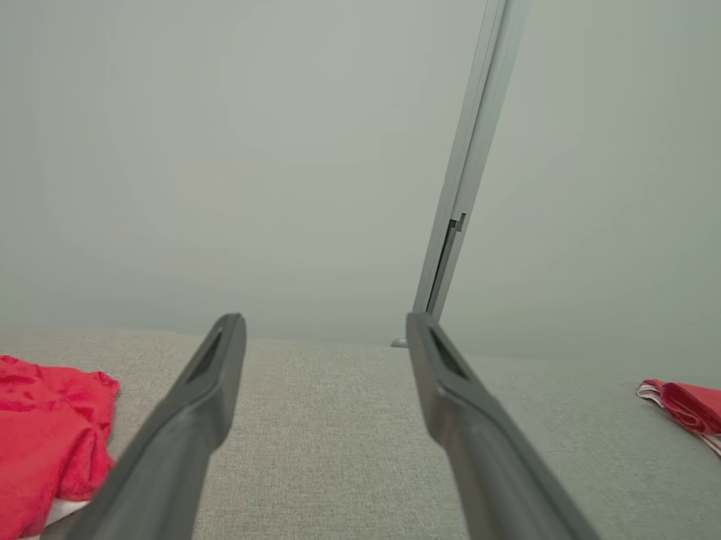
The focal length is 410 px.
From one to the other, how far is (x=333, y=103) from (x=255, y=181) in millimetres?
176

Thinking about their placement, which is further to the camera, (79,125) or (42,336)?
(79,125)

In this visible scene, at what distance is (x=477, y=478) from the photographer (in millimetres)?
65

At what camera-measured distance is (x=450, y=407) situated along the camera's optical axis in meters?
0.077

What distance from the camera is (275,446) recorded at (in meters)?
0.299

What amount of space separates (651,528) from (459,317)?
21.88 inches

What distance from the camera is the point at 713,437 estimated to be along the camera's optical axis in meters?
0.409

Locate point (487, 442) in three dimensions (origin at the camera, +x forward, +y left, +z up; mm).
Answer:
(68, -22, -29)

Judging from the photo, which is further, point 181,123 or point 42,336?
point 181,123

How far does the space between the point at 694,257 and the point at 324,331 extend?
2.571 ft

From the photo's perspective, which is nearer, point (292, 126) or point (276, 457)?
point (276, 457)

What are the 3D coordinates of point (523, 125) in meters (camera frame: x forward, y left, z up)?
(0.729, -0.280, 0.249)

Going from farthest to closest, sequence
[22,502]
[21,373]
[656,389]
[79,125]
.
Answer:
[79,125] > [656,389] > [21,373] > [22,502]

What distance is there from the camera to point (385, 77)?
662mm

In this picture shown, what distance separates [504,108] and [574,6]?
18.3 cm

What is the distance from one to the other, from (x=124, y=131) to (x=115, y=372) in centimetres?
42.2

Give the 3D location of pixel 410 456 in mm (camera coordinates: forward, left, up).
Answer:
(315, -39, -148)

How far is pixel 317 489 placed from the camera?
0.879 feet

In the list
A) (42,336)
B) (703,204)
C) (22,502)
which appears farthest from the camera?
(703,204)

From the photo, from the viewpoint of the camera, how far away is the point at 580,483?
1.057ft

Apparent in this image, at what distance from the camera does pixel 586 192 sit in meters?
0.786

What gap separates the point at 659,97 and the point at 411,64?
454 millimetres

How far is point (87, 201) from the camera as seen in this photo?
24.81 inches
